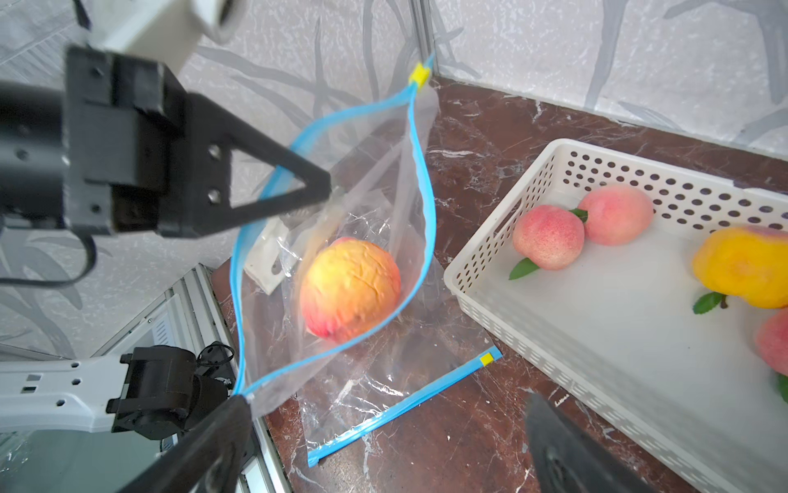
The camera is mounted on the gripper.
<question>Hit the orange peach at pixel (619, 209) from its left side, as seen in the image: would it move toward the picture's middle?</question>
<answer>no</answer>
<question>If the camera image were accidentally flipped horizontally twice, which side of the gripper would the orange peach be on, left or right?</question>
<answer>right</answer>
